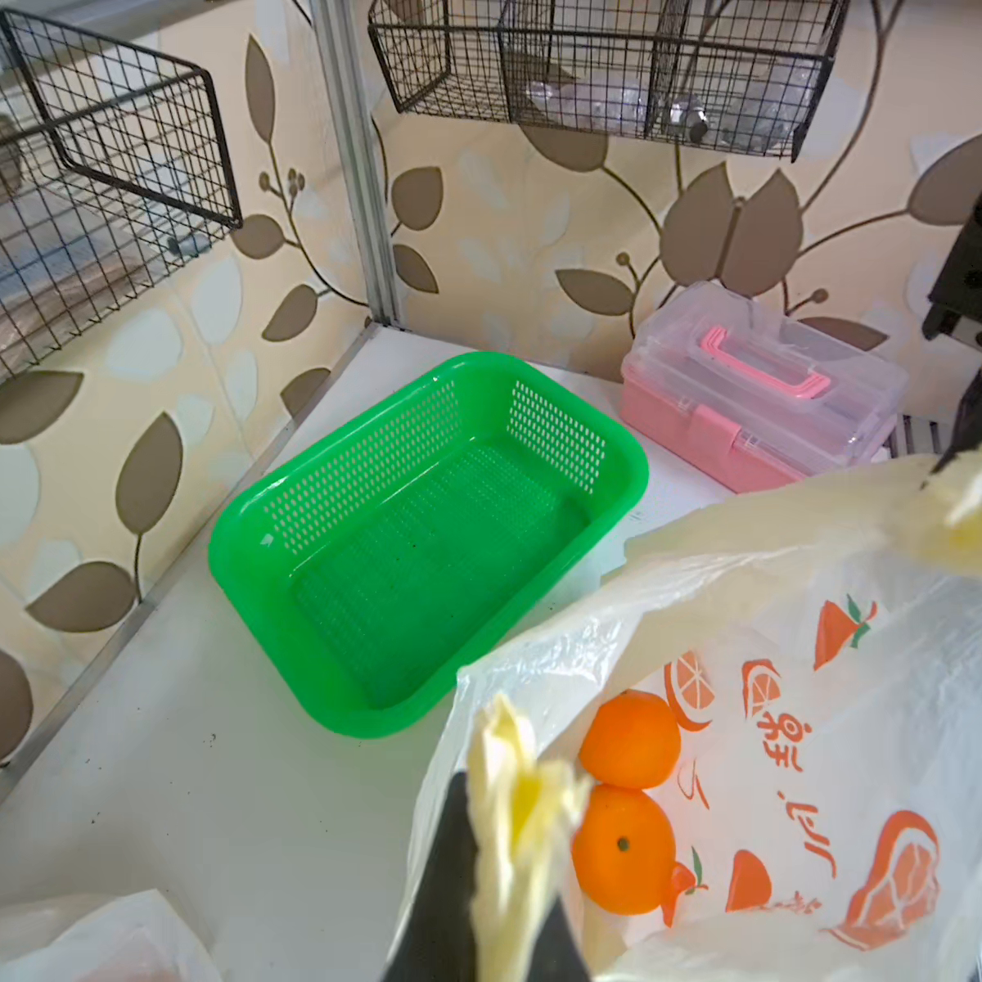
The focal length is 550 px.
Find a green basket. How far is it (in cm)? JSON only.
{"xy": [379, 450], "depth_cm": 58.9}
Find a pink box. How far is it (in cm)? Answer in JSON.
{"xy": [761, 401], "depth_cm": 55.0}
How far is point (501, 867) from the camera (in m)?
0.071
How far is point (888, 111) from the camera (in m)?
0.500
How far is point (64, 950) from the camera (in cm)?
29.8
